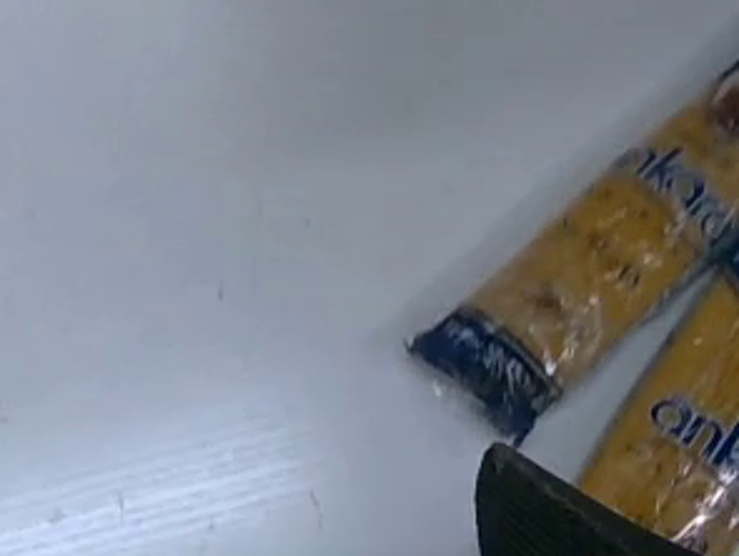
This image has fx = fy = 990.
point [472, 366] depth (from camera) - 41.1 cm.
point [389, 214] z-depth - 46.3 cm.
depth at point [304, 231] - 45.8 cm.
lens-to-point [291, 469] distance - 42.8 cm.
